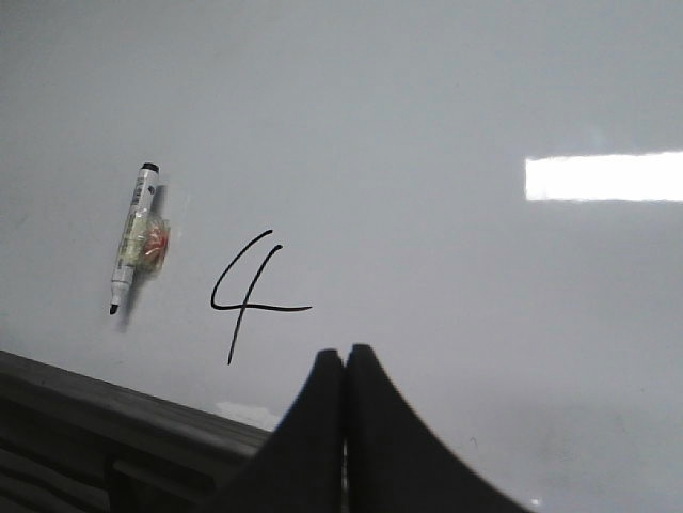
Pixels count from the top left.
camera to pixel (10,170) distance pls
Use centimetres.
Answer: 60.6 cm.
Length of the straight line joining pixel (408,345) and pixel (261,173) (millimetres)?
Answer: 192 mm.
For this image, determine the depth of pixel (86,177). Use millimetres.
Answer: 536 mm.
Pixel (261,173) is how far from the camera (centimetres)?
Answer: 42.2 cm.
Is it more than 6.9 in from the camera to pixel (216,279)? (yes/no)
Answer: Yes.
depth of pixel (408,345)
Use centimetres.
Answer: 31.3 cm.
